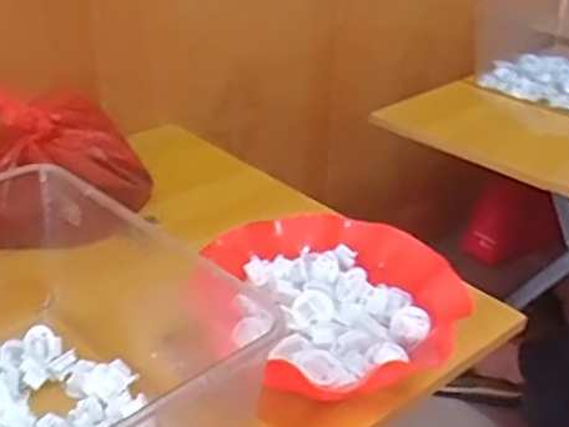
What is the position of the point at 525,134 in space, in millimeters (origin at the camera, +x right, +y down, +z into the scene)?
(394, -129, 1146)

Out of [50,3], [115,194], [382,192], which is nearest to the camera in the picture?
[115,194]

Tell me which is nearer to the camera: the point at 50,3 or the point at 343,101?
the point at 50,3

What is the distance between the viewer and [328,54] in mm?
1305

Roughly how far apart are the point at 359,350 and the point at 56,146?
0.41 m

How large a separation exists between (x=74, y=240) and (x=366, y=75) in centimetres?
88.0

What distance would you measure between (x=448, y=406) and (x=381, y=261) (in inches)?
24.88

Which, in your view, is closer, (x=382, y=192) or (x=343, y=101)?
(x=343, y=101)

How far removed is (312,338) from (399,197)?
1041 mm

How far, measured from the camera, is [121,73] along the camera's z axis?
0.98m

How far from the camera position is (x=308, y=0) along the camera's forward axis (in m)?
1.23

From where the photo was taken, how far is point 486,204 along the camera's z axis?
157.5 cm

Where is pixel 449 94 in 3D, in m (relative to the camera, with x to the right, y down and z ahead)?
(0.273, -0.197, 1.157)

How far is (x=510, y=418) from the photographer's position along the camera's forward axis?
3.951ft

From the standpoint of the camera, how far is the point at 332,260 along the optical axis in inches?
24.92

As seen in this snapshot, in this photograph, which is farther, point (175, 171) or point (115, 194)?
point (175, 171)

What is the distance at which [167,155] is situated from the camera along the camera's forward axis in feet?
3.02

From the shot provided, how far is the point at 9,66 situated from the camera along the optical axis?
93.7 cm

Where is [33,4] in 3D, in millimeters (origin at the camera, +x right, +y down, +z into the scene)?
(-327, -272, 897)

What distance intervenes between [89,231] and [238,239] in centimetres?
13.8

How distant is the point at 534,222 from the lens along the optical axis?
1567 mm

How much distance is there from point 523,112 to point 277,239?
656 millimetres

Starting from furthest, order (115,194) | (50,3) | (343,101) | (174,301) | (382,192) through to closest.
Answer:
1. (382,192)
2. (343,101)
3. (50,3)
4. (115,194)
5. (174,301)
